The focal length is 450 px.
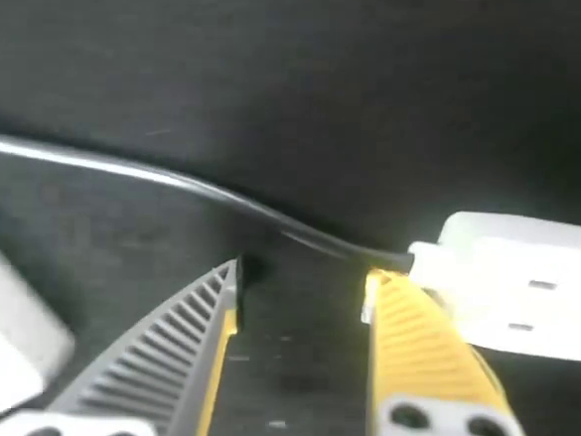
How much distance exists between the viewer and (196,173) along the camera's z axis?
0.115 metres

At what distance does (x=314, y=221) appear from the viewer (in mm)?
120

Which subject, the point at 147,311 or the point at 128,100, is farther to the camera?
the point at 147,311

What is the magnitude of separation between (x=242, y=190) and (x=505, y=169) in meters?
0.067

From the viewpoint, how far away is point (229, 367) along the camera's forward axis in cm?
13.8

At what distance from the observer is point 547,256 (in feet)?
0.368

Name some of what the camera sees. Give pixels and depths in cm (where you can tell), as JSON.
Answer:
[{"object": "black cloth", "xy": [278, 59], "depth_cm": 10.5}, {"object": "white outlet socket", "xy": [530, 297], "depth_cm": 11.7}, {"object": "thin black cord", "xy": [179, 183]}]

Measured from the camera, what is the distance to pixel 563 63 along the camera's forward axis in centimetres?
10.7

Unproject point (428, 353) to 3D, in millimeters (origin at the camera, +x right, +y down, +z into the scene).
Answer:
(28, 28, 93)

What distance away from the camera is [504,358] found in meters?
0.138

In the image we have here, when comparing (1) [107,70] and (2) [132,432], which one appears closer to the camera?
(2) [132,432]

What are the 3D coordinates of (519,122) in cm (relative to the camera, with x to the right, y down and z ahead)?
(5.6, -2.3, 11.2)

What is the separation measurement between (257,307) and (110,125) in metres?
0.063

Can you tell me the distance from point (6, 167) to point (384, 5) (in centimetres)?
10.0

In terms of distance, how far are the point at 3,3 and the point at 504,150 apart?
0.123 meters

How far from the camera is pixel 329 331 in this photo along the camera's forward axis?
13.3cm

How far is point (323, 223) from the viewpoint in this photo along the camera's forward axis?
0.121 metres
